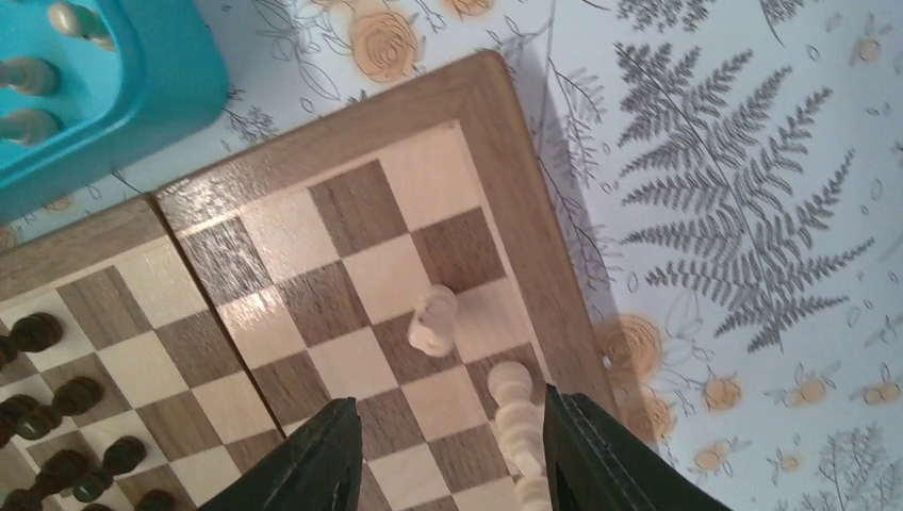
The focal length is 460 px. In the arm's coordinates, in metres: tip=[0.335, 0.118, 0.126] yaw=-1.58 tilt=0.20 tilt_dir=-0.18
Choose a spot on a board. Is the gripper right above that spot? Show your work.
Board: at (387, 202)
Going straight down, the gripper lands at: (457, 292)
Error right in the picture ~ -0.027 m
Error up in the picture ~ 0.035 m
Picture right, in the arm's axes = (cos(yaw), sin(yaw)) = (cos(-1.58), sin(-1.58)) = (-0.009, -1.000)
Picture up, in the arm's axes = (-sin(yaw), cos(yaw)) = (1.000, -0.009)
Move = error right * picture right + error up * picture up = -0.027 * (-0.009, -1.000) + 0.035 * (1.000, -0.009) = (0.035, 0.027) m
Goal = tip + move = (0.335, 0.118) + (0.035, 0.027) = (0.370, 0.145) m
Length of the move = sqrt(0.035**2 + 0.027**2) = 0.044 m
Lined up (within 0.02 m)? 0.044 >= 0.02, so no
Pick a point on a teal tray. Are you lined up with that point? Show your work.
Teal tray: at (142, 93)
Going straight down, the gripper lands at: (457, 292)
Error right in the picture ~ -0.099 m
Error up in the picture ~ 0.074 m
Picture right, in the arm's axes = (cos(yaw), sin(yaw)) = (cos(-1.58), sin(-1.58)) = (-0.009, -1.000)
Picture up, in the arm's axes = (-sin(yaw), cos(yaw)) = (1.000, -0.009)
Move = error right * picture right + error up * picture up = -0.099 * (-0.009, -1.000) + 0.074 * (1.000, -0.009) = (0.075, 0.098) m
Goal = tip + move = (0.335, 0.118) + (0.075, 0.098) = (0.410, 0.216) m
Length of the move = sqrt(0.075**2 + 0.098**2) = 0.123 m
Lined up (within 0.02 m)? 0.123 >= 0.02, so no
